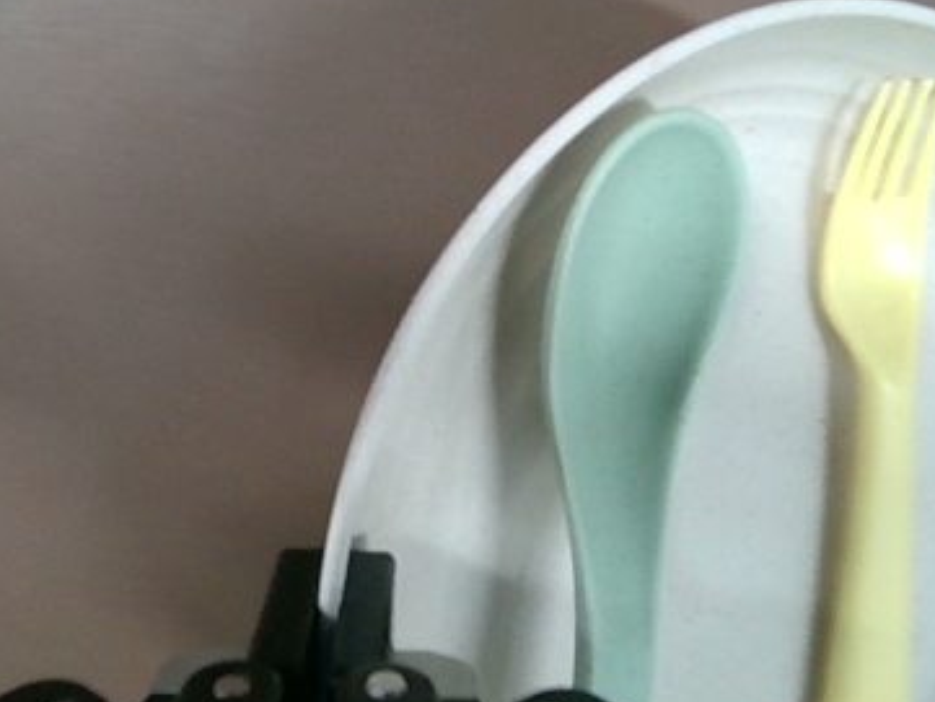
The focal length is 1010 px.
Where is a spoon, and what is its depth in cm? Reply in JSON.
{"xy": [656, 221], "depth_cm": 16.1}
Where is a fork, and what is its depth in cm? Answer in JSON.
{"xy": [881, 205], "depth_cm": 17.6}
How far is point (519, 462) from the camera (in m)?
0.170
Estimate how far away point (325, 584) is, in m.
0.143
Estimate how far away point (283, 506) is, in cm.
24.8
